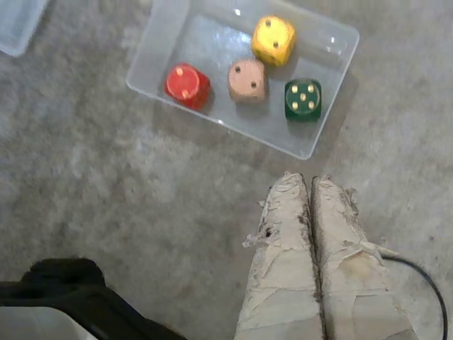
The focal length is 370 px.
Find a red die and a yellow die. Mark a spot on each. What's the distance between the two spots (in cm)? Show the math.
Red die: pixel (187, 84), depth ≈ 50.5 cm
Yellow die: pixel (273, 39), depth ≈ 49.3 cm
Difference across the image ≈ 13.1 cm
Depth difference = 50.5 - 49.3 = 1.2 cm
Straight-line distance = sqrt(difference across the image^2 + depth difference^2) = sqrt(13.1^2 + 1.2^2) = 13.2 cm
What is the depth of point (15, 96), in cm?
57.3
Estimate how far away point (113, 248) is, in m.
0.577
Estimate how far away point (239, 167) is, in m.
0.559
